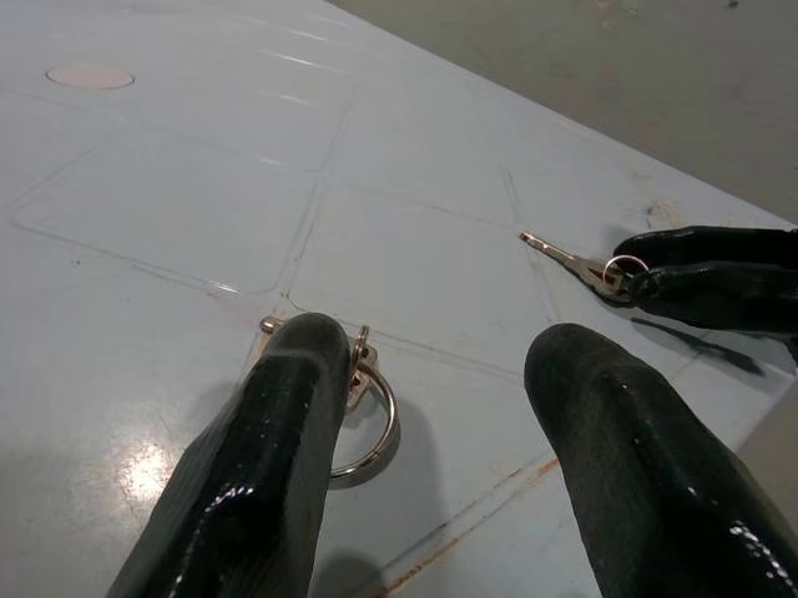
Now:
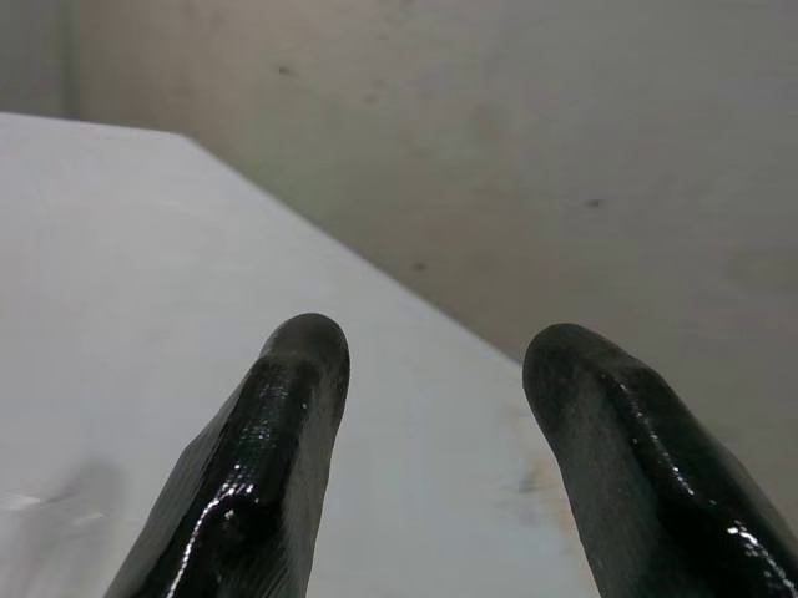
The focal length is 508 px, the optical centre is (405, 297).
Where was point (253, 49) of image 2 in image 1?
out of view
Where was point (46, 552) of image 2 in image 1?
[313, 175]
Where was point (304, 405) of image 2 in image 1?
on the gripper
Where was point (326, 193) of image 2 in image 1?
[432, 44]
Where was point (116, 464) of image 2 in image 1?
[336, 149]
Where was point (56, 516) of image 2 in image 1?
[311, 164]
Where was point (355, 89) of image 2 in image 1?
out of view
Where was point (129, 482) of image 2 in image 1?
[348, 157]
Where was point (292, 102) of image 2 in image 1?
out of view
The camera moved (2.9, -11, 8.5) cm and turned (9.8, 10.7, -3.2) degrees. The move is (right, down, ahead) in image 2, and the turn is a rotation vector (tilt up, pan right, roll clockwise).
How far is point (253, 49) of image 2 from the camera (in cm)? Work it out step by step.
Match in image 1: out of view, so can't triangulate
Estimated depth: about 86.8 cm
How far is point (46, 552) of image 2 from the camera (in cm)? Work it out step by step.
Match in image 1: (313, 175)
Lens distortion: small
Corrected for the turn = (313, 175) rotated by (-9.8, -10.7, 3.2) degrees = (219, 253)
Parallax in y = 253 - 552 = -299 px
Pixels from centre = 253 - 297 = -44 px
Depth = (focal length * move down - pixels from centre * move ahead) / parallax = (508 * (-11) - (-44) * 8.5) / (-299) = (-5588 - (-374)) / (-299) = -5214 / (-299) = 17.4 cm
